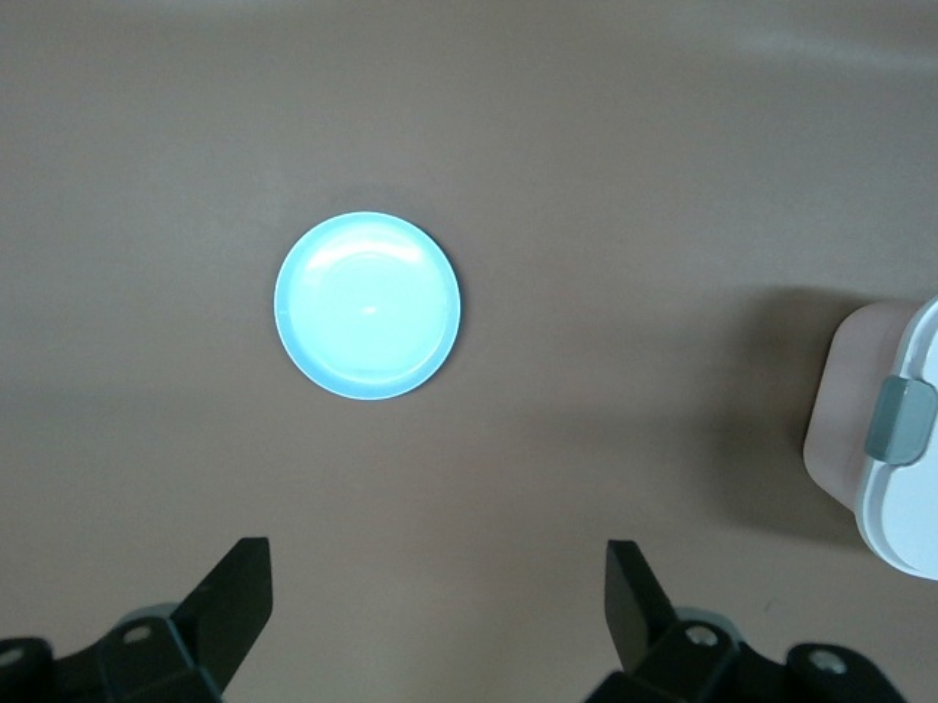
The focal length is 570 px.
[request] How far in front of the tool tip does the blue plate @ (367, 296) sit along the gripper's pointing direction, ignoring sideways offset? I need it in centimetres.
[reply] Close to 41.5 cm.
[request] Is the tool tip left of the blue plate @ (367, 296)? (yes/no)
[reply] no
